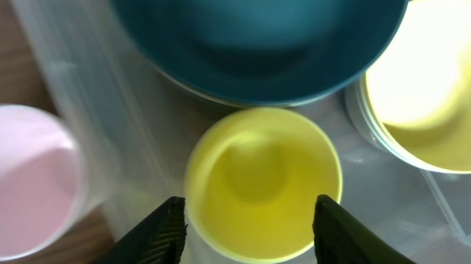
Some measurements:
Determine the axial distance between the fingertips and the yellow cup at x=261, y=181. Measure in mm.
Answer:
Roughly 84 mm.
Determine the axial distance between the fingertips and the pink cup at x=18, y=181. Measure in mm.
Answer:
Roughly 66 mm.
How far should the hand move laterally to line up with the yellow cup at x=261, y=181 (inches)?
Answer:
From here, 0.6 in right.
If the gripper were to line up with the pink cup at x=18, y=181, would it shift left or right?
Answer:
Left, as far as I can tell.
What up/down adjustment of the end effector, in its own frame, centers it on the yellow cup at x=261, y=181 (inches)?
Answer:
Move 2.3 in down.
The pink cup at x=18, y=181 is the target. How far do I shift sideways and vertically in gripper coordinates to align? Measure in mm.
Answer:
Go 144 mm left and 44 mm down.
